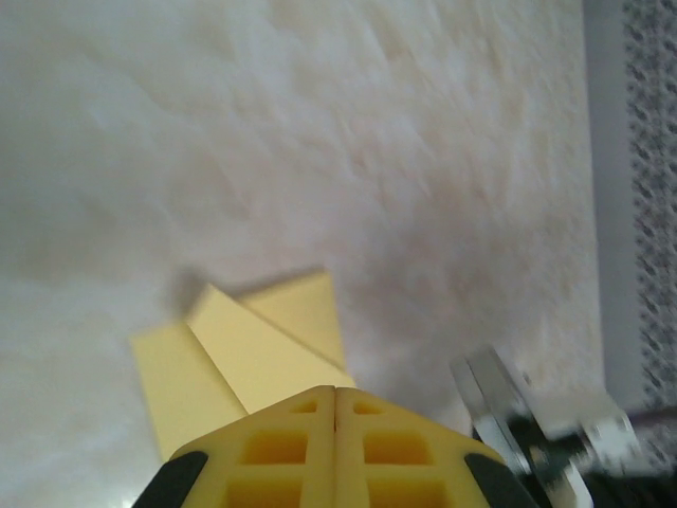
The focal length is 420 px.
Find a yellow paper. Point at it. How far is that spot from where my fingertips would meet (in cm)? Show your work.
Where the fingertips would meet: at (335, 409), depth ~ 9.4 cm
Yellow paper: at (267, 367), depth ~ 18.5 cm
Ahead = object depth - fingertip depth = 18.5 - 9.4 = 9.1 cm
Right of the fingertips ~ -2.9 cm
Down from the fingertips ~ 1.5 cm
Distance = sqrt(ahead**2 + right**2 + down**2) = sqrt(9.1**2 + (-2.9)**2 + 1.5**2) = 9.7 cm
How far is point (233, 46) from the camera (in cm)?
17.8
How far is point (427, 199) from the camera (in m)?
0.285
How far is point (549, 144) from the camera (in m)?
0.476
